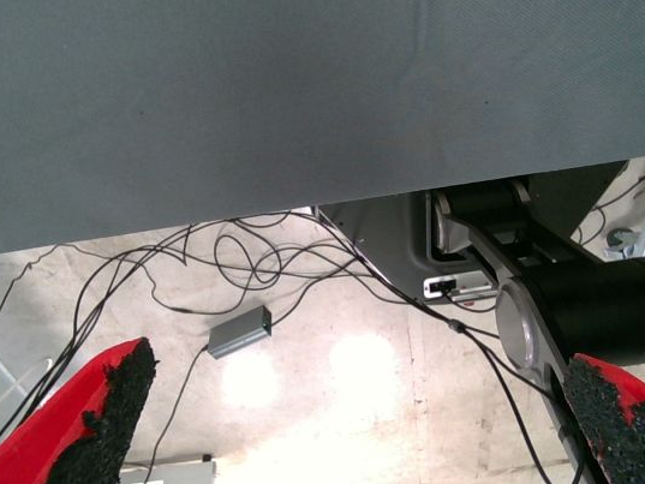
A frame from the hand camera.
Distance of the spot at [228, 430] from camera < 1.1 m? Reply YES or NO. NO
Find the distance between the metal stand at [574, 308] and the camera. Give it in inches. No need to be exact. 20 in
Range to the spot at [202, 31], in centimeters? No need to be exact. 19 cm
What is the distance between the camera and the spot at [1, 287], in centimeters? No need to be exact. 133 cm
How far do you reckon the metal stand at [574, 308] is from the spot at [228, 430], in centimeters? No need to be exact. 158 cm
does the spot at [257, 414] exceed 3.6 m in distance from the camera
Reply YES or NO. NO
